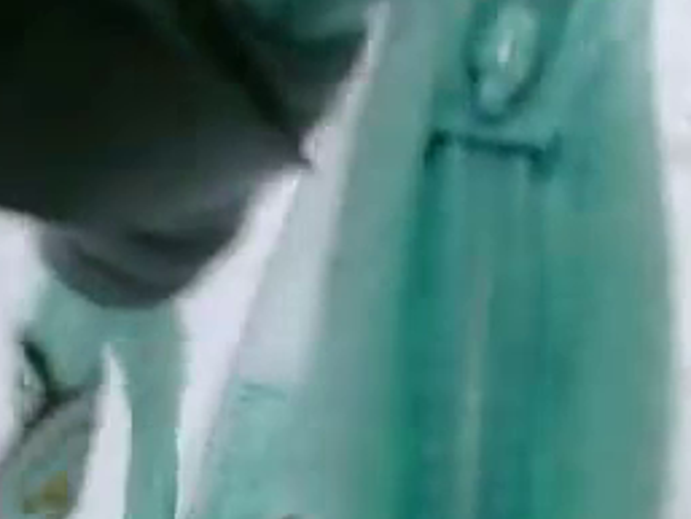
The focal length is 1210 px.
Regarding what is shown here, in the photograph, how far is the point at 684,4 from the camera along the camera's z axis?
264mm

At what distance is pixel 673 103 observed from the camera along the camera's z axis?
0.834 feet

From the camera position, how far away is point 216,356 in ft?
1.042

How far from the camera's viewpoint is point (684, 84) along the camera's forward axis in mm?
254
